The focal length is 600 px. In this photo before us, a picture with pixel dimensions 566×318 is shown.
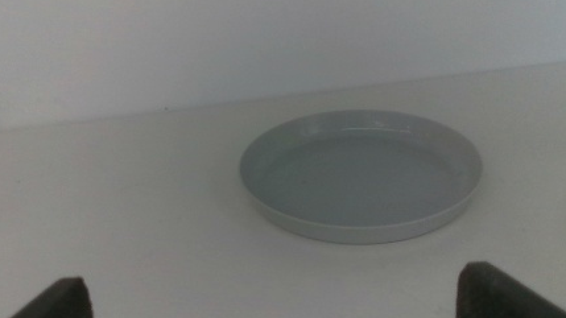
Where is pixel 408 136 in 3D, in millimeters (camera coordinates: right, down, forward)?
(111, -20, 536)

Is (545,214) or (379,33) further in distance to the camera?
(379,33)

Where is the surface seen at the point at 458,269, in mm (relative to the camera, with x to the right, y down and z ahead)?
(112, 71, 389)

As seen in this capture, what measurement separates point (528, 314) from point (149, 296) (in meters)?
0.321

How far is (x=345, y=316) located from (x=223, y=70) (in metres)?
0.346

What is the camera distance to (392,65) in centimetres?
65.4

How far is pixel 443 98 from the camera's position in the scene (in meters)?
0.627

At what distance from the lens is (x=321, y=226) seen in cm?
41.1

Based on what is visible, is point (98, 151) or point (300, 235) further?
point (98, 151)

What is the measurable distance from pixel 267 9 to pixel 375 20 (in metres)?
0.114

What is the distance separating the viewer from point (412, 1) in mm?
625

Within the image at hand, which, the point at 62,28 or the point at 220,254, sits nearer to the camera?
the point at 220,254

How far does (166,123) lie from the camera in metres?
0.624

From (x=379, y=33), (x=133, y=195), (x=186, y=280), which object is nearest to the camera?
(x=186, y=280)

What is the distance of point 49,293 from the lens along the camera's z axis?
106 mm

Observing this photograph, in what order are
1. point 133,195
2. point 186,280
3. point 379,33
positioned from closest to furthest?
1. point 186,280
2. point 133,195
3. point 379,33

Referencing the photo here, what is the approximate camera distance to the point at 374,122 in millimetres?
555

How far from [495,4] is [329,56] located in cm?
18.1

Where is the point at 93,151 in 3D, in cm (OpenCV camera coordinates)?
(-18.5, -0.8, 57.6)

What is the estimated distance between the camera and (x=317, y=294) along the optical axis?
37.6cm

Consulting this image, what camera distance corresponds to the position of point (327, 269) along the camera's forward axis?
395 millimetres

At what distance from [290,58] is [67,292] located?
547mm

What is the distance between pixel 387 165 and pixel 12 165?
35.0 centimetres
